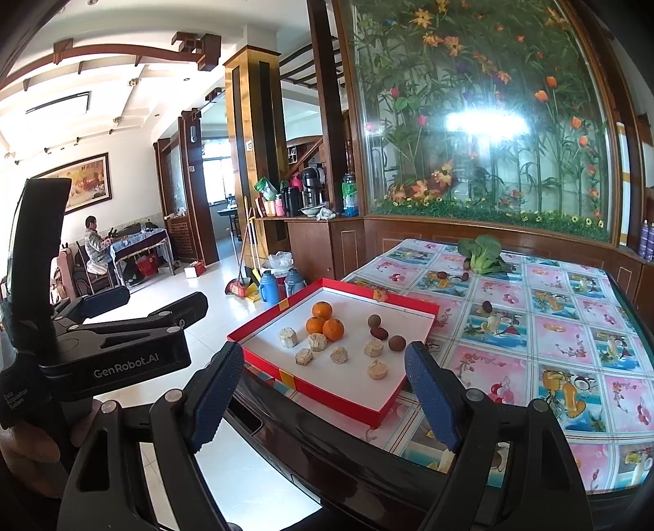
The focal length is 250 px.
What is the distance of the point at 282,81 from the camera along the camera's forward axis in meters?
3.266

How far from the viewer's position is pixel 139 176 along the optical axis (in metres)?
3.628

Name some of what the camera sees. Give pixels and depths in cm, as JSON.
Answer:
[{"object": "dark red date", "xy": [379, 333], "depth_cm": 38.2}, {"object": "worktop", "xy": [531, 327], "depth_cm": 34.1}]

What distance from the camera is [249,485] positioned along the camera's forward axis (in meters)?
0.708

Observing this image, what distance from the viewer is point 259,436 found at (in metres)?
0.253

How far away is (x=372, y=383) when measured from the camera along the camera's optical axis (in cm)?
30.2

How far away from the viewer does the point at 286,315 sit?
47.2 centimetres

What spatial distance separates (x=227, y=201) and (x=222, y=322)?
12.793 ft

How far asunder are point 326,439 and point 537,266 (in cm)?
73.7

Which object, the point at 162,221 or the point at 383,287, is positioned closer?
the point at 383,287

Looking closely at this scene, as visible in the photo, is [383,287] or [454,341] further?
[383,287]

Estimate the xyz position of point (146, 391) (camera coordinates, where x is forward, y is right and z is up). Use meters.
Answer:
(1.181, -1.132, -0.733)

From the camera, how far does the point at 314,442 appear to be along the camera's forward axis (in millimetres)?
229

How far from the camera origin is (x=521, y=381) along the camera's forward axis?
9.64 inches

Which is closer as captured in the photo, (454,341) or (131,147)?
(454,341)

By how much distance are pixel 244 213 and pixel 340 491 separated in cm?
246.6

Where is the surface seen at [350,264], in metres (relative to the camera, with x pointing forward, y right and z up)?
(1.863, 0.198, 0.088)

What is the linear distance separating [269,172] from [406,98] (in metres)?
1.417
